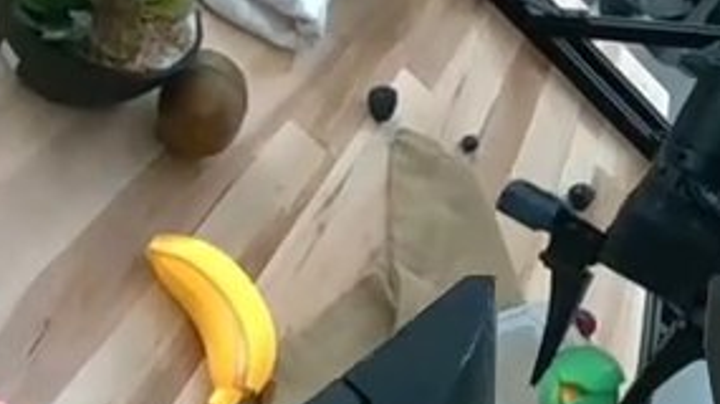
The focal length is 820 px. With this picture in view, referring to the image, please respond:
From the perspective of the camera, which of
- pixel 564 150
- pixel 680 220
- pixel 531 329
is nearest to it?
pixel 680 220

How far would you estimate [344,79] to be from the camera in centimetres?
64.6

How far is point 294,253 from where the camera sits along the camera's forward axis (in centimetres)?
53.3

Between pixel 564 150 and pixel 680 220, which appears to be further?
pixel 564 150

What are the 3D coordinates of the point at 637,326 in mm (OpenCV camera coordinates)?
(255, 116, 723)

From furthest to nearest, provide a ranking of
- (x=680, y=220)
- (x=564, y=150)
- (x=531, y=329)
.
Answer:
(x=564, y=150)
(x=531, y=329)
(x=680, y=220)

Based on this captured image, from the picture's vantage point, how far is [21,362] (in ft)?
1.341

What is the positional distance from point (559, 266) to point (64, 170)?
26.8 centimetres

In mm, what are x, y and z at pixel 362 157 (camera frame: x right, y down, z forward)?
(5, -33, 615)

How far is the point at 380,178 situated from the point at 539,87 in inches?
11.62

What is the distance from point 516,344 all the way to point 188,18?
0.938 feet

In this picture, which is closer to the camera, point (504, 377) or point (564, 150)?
point (504, 377)

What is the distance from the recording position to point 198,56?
1.617 feet

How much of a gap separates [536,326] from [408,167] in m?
0.168

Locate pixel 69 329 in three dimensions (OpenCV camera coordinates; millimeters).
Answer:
(-133, 60, 429)

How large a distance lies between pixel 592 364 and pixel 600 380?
10 millimetres

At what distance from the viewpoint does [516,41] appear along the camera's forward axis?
0.849 metres

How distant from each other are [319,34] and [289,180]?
0.394ft

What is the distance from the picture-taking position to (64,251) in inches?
17.60

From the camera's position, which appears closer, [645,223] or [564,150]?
[645,223]

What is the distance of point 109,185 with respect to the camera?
1.578 feet

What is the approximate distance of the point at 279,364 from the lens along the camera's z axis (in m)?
0.483

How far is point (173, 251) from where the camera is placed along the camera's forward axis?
1.486ft
